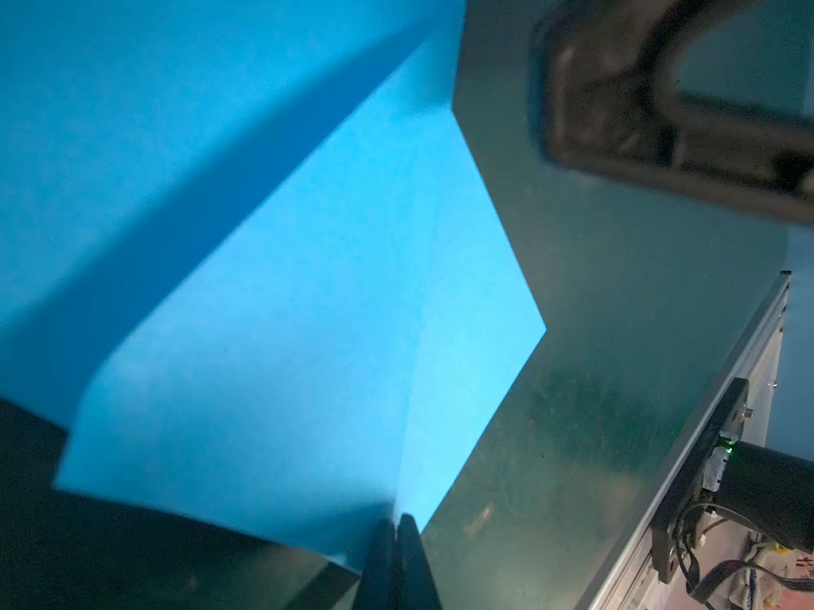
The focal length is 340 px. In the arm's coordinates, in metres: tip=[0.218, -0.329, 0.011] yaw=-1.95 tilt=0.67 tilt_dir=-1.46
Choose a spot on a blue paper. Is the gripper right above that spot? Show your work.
Blue paper: at (253, 308)
Going straight down, the gripper lands at: (391, 514)
Offset right in the image ≈ -0.034 m
Offset up in the image ≈ 0.058 m
Image right, in the arm's axes = (cos(yaw), sin(yaw)) = (cos(-1.95), sin(-1.95)) = (-0.370, -0.929)
Image up, in the arm's axes = (-sin(yaw), cos(yaw)) = (0.929, -0.370)
Move = offset right × image right + offset up × image up = -0.034 × (-0.370, -0.929) + 0.058 × (0.929, -0.370) = (0.066, 0.010) m
New position = tip + move = (0.218, -0.329) + (0.066, 0.010) = (0.284, -0.319) m
Length of the move = √(0.066² + 0.010²) = 0.067 m
Lined up (within 0.02 m)? 0.067 ≥ 0.02, so no
